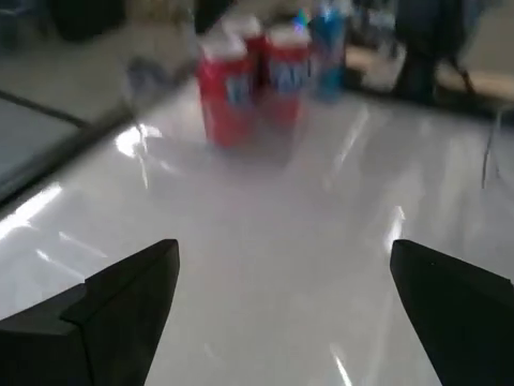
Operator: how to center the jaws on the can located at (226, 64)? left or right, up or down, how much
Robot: 4.8 cm to the left and 6.1 cm up
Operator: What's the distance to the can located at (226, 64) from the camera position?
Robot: around 39.6 cm
